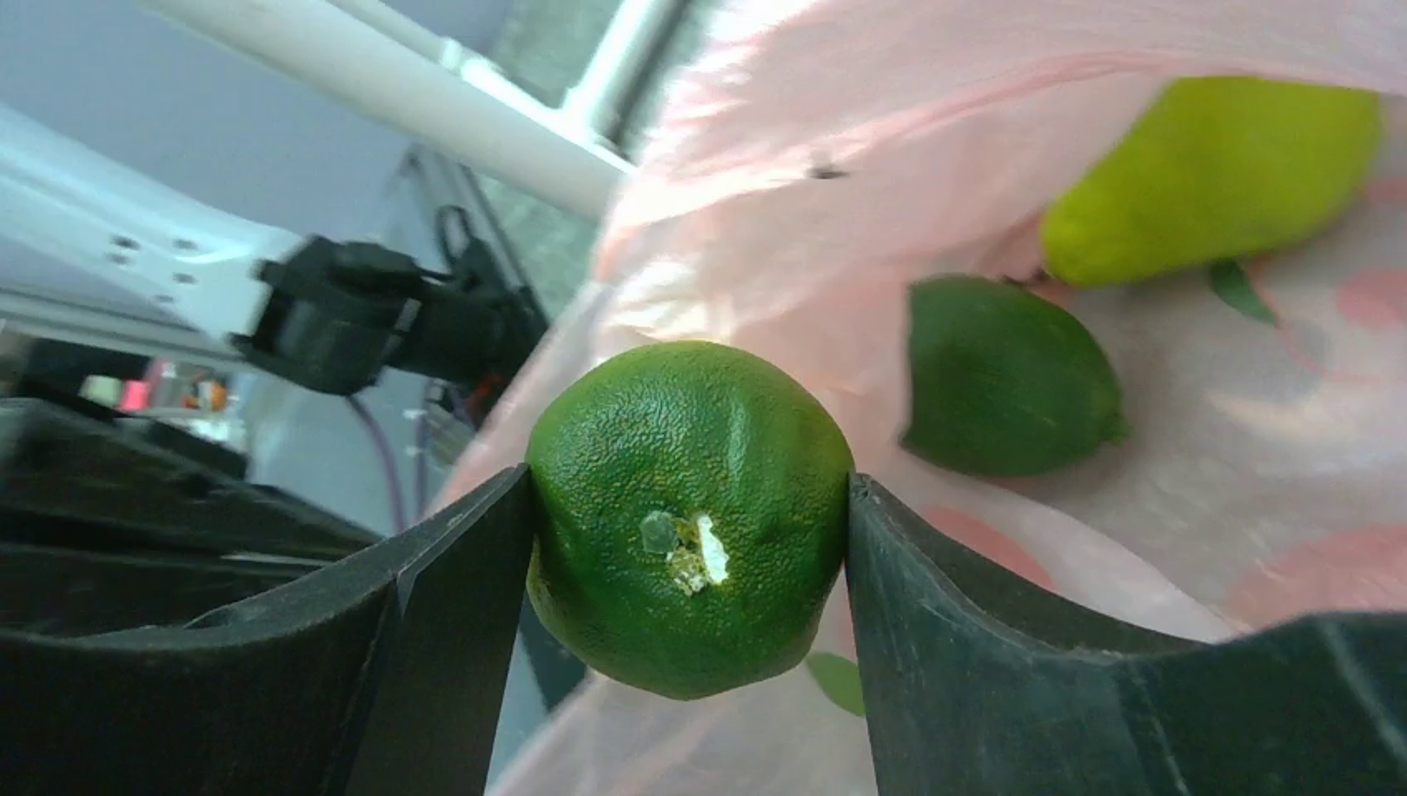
Of the two, the round green fruit at (689, 514) and the yellow-green fruit at (1220, 166), the farther is the yellow-green fruit.
The width of the round green fruit at (689, 514) is 6 centimetres.
Measured across, the dark green fruit at (1001, 380) comes to 6 centimetres.
The real-world distance between the round green fruit at (689, 514) and the dark green fruit at (1001, 380) is approximately 13 centimetres.
